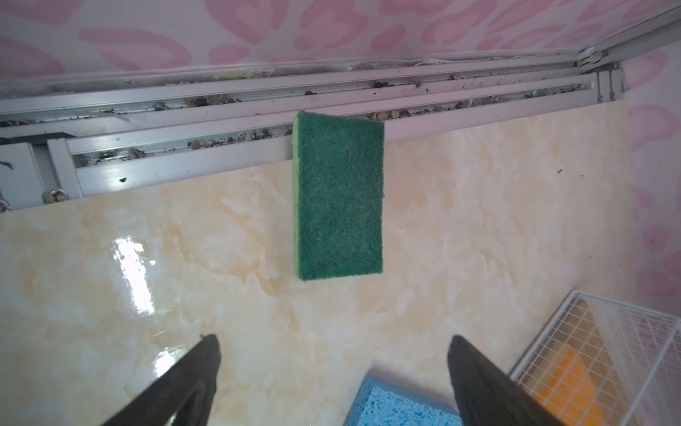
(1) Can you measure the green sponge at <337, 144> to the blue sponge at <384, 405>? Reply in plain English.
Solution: The Euclidean distance from the green sponge at <337, 144> to the blue sponge at <384, 405> measures 0.211 meters.
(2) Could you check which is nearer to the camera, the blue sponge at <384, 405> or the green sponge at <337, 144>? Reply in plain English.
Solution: In this photo, of the blue sponge at <384, 405> and the green sponge at <337, 144>, the one closer to the camera is the green sponge.
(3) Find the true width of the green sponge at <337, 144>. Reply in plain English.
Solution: The green sponge at <337, 144> is roughly 0.072 meters across.
